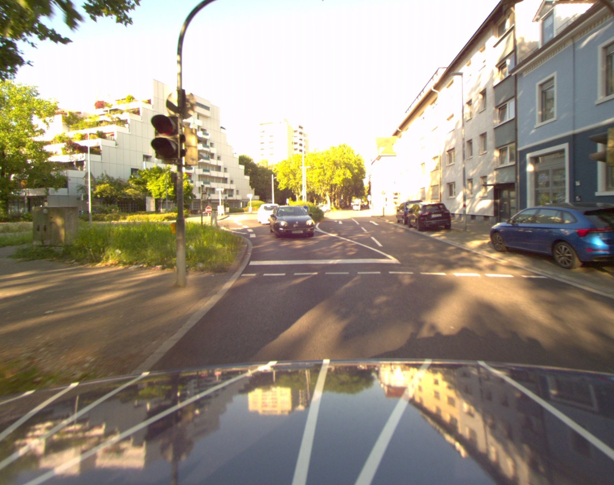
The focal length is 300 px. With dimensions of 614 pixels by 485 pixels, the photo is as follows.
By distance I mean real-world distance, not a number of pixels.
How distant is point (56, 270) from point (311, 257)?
655 centimetres

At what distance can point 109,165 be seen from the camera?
167ft

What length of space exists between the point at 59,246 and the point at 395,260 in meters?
9.44

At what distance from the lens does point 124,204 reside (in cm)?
5417

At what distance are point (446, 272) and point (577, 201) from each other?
850cm

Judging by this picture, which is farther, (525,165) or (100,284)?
(525,165)

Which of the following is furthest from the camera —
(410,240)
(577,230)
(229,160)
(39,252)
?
(229,160)

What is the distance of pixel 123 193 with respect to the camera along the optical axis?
4581 centimetres

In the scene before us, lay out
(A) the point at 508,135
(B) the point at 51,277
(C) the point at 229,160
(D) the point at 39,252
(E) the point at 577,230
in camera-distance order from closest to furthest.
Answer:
(E) the point at 577,230, (B) the point at 51,277, (D) the point at 39,252, (A) the point at 508,135, (C) the point at 229,160

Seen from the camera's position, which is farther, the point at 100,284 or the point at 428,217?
the point at 428,217

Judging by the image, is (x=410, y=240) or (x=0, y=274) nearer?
(x=0, y=274)

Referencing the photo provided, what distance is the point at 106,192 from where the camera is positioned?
141 ft

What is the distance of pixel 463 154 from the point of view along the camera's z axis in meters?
21.0

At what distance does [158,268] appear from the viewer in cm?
793

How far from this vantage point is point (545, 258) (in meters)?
7.25

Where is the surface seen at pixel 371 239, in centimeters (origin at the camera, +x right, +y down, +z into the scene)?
(316, -21, 1420)

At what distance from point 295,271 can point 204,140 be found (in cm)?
7092

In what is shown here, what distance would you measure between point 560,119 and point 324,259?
1182 centimetres

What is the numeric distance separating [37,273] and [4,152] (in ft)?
151

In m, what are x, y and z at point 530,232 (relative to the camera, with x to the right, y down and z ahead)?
(6.02, -0.27, 7.66)

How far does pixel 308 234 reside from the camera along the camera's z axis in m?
13.0

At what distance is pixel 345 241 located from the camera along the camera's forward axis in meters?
13.2

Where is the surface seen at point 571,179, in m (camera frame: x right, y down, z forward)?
(10.66, -2.53, 11.13)
